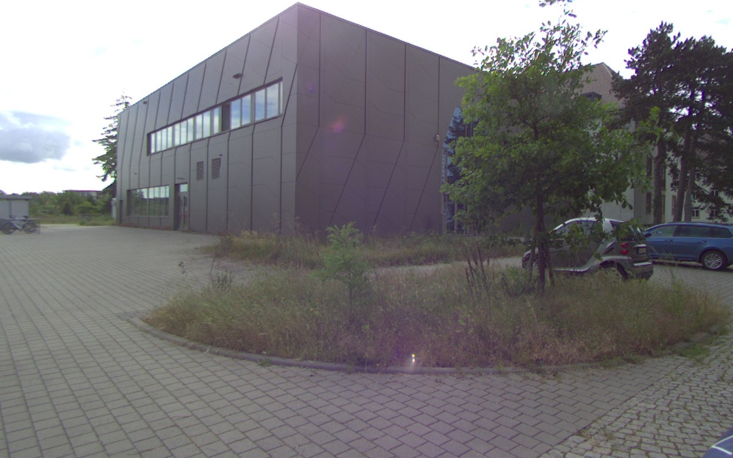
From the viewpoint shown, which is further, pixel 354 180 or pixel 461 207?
pixel 354 180

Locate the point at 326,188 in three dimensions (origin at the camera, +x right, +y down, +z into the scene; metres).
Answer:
(-1.79, -1.73, 20.75)

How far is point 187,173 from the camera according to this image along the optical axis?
28.8 meters

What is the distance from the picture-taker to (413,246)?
15.3 m

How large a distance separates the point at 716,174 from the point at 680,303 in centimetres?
4073

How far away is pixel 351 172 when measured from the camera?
852 inches

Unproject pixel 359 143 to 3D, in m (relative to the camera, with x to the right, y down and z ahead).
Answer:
(-0.33, -3.91, 22.00)

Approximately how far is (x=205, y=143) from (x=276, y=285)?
22.6 meters

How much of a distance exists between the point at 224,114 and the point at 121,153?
19946mm

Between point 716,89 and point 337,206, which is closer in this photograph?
point 337,206

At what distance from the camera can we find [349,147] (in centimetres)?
2155

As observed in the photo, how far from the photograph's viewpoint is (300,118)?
19.8 m

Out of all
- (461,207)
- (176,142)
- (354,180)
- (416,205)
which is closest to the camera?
(461,207)

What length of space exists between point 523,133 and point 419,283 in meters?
3.68

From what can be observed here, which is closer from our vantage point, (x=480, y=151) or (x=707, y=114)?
(x=480, y=151)

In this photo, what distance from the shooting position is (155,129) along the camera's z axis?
111 feet

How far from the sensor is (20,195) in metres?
34.9

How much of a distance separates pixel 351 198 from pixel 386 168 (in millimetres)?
2771

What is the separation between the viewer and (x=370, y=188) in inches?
886

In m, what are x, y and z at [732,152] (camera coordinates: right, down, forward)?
(33.00, -6.66, 42.91)

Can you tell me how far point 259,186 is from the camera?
2207cm

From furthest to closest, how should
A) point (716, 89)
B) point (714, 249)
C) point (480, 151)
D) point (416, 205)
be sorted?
point (716, 89) → point (416, 205) → point (714, 249) → point (480, 151)

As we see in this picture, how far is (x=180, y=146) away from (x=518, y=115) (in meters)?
26.2
